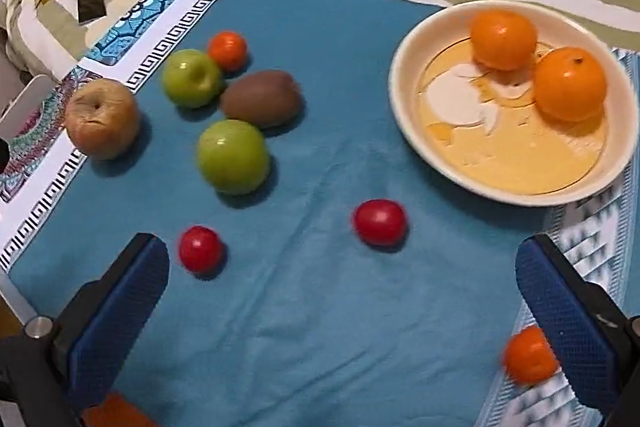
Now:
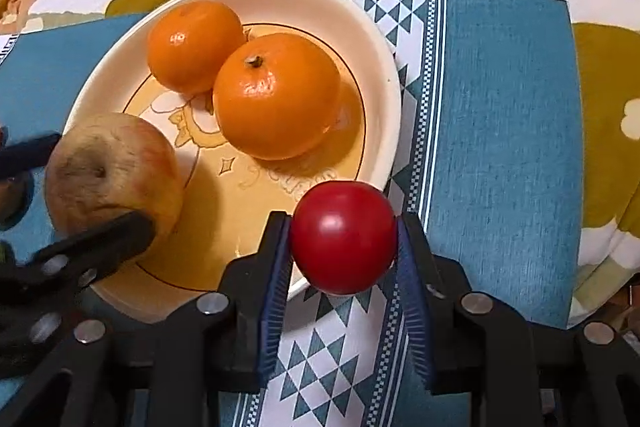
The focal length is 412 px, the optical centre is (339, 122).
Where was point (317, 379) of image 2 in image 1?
[585, 258]
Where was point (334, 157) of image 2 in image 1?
[587, 130]
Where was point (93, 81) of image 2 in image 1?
[413, 37]
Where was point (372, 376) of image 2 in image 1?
[614, 257]
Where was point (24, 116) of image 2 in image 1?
[275, 47]
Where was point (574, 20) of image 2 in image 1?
out of view
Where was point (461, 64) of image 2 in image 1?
out of view
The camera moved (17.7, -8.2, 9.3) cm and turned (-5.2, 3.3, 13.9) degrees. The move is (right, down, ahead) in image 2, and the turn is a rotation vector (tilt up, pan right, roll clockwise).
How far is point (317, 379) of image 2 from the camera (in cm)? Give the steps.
In image 1: (585, 258)
Lens distortion: too large to triangulate
Estimated depth ≈ 15.4 cm
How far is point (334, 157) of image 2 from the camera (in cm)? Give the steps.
In image 1: (587, 130)
Lens distortion: too large to triangulate
Estimated depth ≈ 19.7 cm
